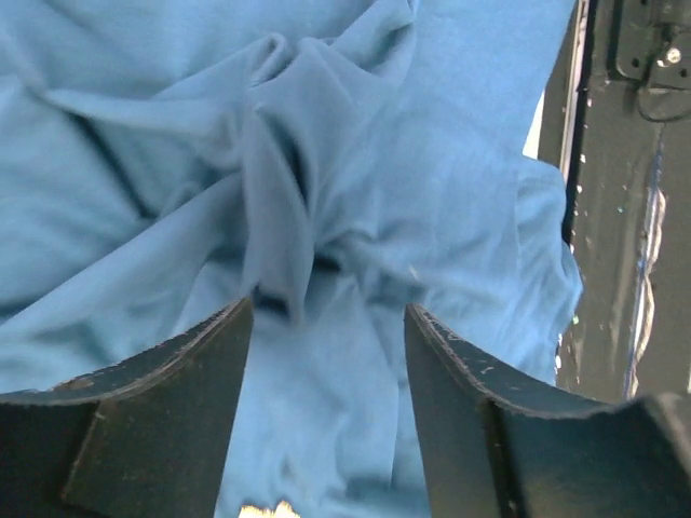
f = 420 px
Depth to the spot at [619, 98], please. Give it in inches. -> About 11.3 in.
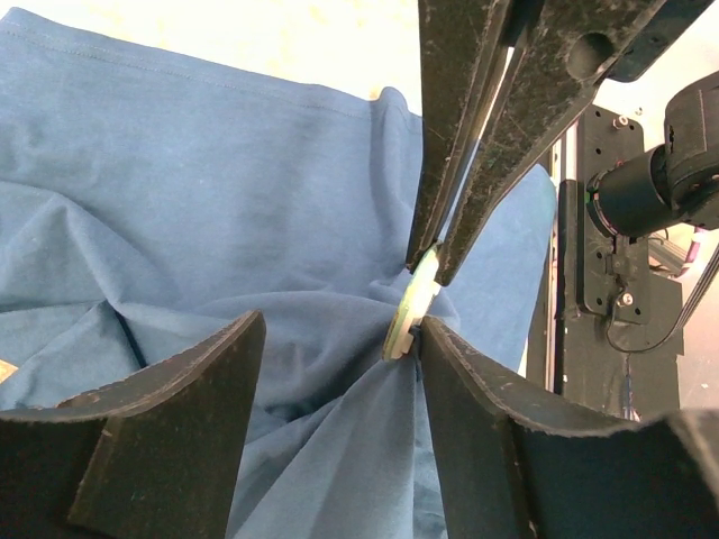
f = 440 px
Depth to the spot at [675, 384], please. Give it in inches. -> About 14.3 in.
